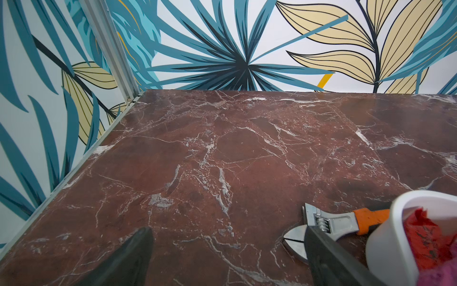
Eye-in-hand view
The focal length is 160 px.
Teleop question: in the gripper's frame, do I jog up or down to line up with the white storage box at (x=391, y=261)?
Down.
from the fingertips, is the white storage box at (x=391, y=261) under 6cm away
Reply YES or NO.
NO.
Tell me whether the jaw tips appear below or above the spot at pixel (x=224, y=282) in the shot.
Above.
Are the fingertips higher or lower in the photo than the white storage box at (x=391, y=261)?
Higher.
